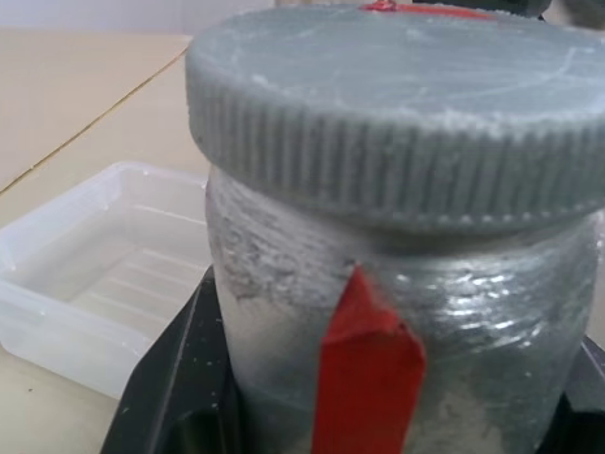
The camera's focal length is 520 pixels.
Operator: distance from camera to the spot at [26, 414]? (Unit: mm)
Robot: around 166mm
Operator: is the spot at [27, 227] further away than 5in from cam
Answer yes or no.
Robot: yes
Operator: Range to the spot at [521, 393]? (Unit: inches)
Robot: around 2.2in
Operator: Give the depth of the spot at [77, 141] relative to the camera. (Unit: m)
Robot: around 0.357m
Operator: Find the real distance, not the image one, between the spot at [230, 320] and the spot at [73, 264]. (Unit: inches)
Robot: around 7.2in
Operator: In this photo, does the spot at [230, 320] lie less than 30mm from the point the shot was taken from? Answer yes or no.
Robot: no
